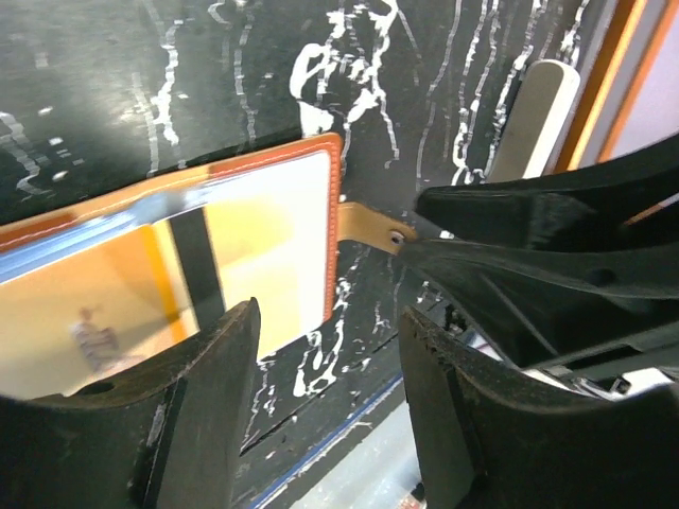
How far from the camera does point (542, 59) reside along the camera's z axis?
307mm

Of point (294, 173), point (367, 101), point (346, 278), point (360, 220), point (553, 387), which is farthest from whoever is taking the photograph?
point (346, 278)

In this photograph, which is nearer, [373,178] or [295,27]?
[295,27]

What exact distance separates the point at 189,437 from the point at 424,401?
56mm

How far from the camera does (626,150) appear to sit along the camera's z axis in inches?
21.23

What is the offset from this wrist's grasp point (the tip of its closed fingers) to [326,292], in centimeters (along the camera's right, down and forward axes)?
(-0.1, -0.2, 5.9)

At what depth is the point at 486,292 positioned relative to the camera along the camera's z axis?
0.182m

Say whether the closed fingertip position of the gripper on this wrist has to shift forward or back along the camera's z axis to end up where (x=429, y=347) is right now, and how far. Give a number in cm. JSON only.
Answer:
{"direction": "back", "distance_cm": 5.0}

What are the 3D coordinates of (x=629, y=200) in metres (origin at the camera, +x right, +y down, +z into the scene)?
(0.124, -0.023, 0.171)

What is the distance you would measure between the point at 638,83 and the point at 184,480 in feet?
2.012

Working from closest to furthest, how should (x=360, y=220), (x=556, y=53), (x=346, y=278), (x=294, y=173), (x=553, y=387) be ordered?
(x=553, y=387), (x=294, y=173), (x=360, y=220), (x=346, y=278), (x=556, y=53)

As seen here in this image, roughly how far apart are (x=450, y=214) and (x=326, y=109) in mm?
83

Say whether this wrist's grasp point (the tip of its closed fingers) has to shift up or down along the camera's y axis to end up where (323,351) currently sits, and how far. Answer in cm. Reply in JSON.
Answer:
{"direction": "down", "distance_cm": 4.0}

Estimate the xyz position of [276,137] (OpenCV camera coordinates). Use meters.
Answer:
(-0.021, -0.046, 0.158)

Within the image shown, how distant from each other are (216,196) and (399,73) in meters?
0.112

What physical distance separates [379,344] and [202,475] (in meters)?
0.247

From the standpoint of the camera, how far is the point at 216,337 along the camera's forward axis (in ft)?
0.340

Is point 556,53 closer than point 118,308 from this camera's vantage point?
No

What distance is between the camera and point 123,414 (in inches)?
2.13

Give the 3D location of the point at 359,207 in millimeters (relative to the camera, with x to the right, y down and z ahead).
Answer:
(13, -25, 205)

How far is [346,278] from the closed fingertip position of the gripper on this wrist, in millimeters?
94

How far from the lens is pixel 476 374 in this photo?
3.20 inches

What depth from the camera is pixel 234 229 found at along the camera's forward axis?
0.150 metres

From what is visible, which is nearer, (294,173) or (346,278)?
(294,173)

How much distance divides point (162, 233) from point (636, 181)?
0.179 meters

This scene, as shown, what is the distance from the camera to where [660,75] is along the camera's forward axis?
19.45 inches

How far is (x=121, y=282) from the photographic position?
12.6 centimetres
